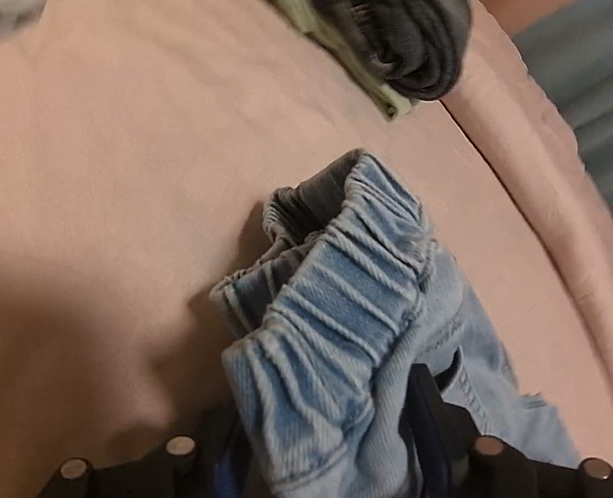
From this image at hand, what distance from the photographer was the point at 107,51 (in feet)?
0.475

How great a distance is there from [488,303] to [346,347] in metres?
0.228

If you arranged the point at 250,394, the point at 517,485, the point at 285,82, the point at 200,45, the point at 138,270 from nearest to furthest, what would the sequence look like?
the point at 517,485
the point at 250,394
the point at 138,270
the point at 200,45
the point at 285,82

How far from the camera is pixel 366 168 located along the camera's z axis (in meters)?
0.121

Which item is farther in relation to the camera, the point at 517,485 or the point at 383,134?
the point at 383,134

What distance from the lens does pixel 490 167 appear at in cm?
46.5

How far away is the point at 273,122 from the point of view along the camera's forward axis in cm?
19.8

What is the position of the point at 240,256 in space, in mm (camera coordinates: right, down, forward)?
(-25, 3, 144)

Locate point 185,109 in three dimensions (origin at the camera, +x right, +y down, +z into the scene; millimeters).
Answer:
(-57, -65, 160)

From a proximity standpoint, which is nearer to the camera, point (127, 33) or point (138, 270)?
point (138, 270)

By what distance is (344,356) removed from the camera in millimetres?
93

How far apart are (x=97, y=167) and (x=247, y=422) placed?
0.102 m

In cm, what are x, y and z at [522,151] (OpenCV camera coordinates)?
(28.6, -13.8, 43.7)

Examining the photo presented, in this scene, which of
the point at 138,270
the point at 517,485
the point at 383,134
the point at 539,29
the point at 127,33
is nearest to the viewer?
the point at 517,485

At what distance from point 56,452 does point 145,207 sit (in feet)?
0.282

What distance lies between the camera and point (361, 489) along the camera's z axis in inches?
3.39

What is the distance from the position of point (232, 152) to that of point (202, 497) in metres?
0.141

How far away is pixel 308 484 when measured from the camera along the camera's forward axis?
0.077 metres

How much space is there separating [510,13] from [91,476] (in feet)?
4.551

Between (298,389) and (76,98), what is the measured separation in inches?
5.47

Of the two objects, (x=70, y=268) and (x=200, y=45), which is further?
(x=200, y=45)

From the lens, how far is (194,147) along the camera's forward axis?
15.4 centimetres

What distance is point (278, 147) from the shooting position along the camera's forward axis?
7.50 inches
